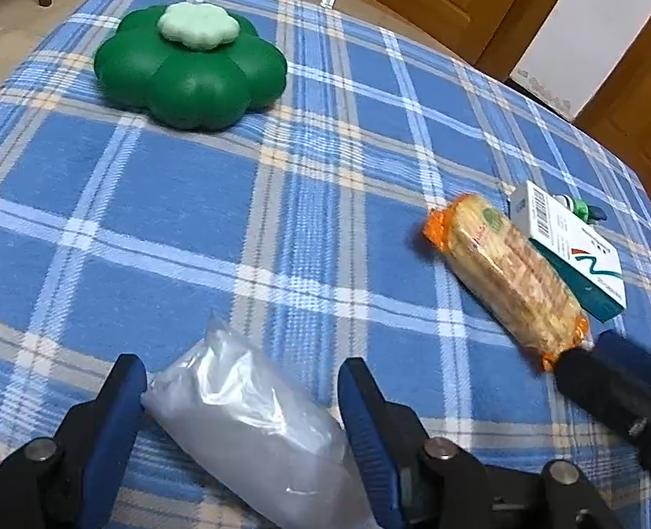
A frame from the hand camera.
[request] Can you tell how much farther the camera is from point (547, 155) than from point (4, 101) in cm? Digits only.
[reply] 15.9
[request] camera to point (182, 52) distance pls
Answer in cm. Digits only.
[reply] 17.3
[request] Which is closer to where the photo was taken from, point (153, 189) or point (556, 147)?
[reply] point (153, 189)
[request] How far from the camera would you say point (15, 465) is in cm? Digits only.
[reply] 5.9
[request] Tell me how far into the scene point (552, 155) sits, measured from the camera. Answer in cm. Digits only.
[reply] 32.0
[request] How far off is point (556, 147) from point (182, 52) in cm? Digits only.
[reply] 31.1
